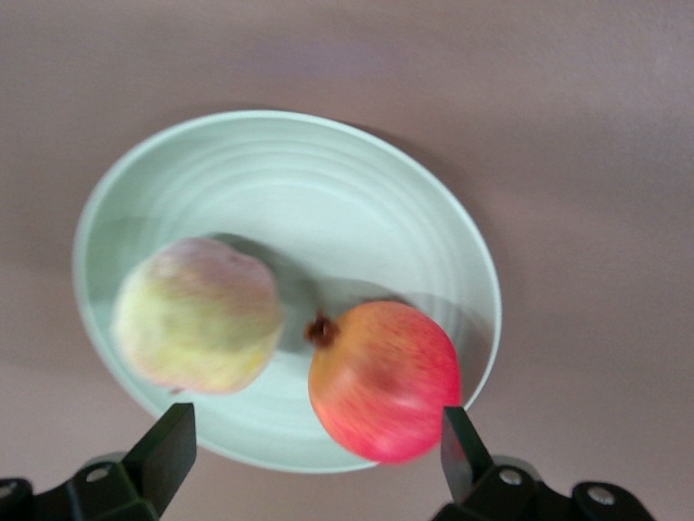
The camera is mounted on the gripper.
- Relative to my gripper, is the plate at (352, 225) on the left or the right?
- Right.
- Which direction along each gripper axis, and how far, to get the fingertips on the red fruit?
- 2.7 cm to the right, 0.5 cm up and 2.5 cm forward.
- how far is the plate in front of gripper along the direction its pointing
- ~6.3 cm.
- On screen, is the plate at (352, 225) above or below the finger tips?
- Above.
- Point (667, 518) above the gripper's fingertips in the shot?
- No.
